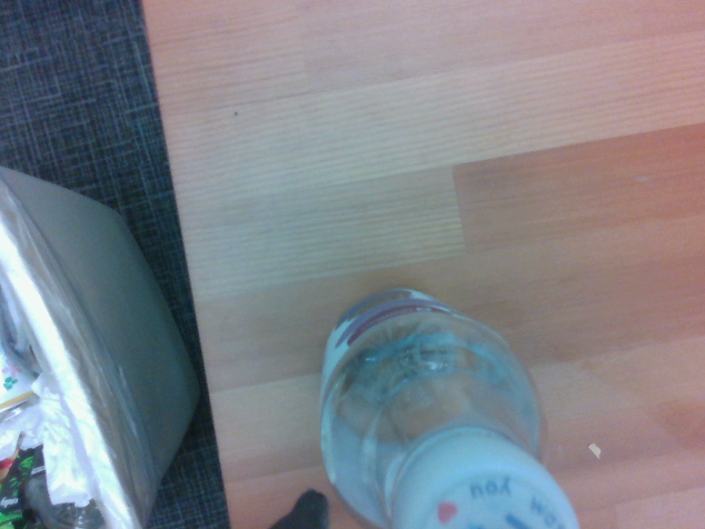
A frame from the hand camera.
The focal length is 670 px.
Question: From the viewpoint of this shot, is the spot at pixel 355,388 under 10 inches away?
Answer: yes

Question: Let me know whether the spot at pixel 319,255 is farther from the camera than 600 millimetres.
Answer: no

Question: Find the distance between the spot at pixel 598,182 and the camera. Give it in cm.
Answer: Looking through the camera, the spot at pixel 598,182 is about 32.7 centimetres away.

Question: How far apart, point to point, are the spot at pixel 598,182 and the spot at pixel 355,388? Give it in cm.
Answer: A string stretched from the spot at pixel 598,182 to the spot at pixel 355,388 would measure 20.1 centimetres.

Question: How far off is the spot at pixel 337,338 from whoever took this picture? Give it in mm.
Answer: Looking through the camera, the spot at pixel 337,338 is about 250 millimetres away.

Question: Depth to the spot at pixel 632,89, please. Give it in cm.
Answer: The spot at pixel 632,89 appears at a camera distance of 32.8 centimetres.

